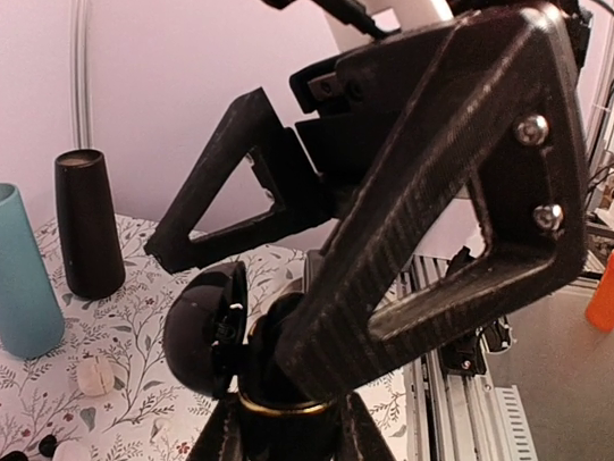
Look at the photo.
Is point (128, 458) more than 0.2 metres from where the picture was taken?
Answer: Yes
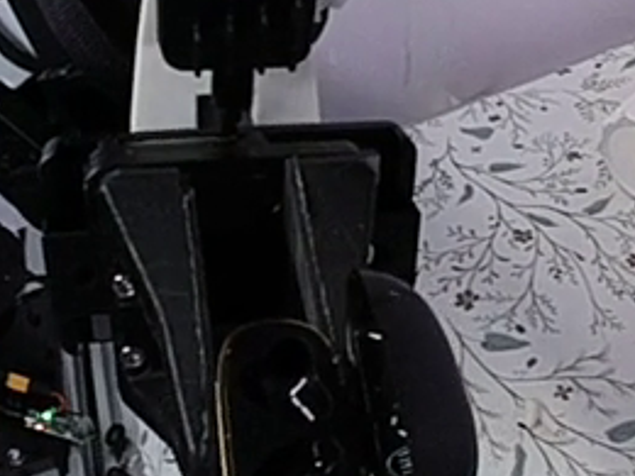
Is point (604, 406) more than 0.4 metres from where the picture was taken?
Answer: Yes
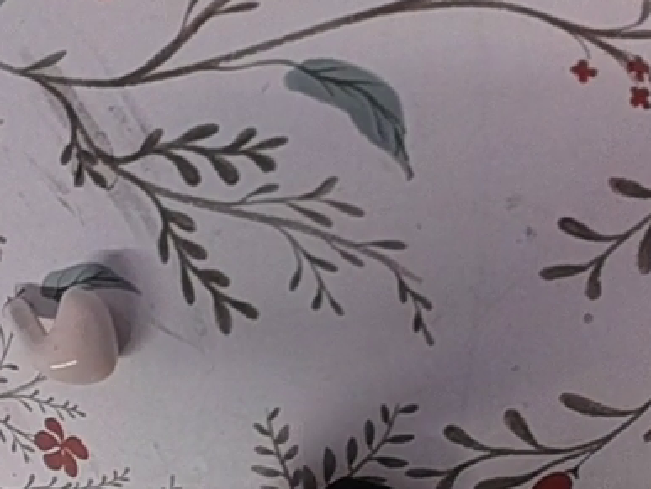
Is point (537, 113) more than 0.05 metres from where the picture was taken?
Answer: Yes
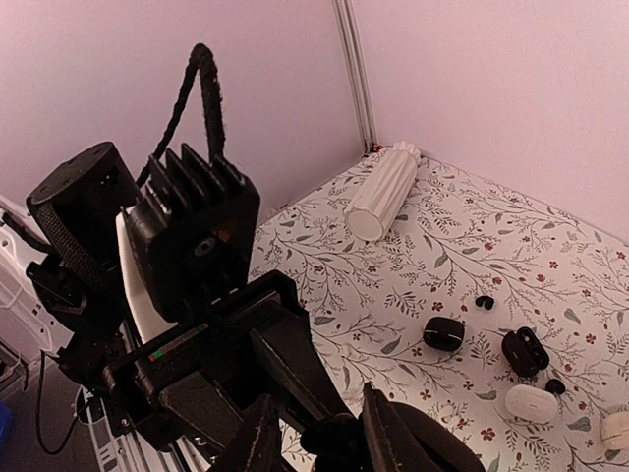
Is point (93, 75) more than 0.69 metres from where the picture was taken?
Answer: No
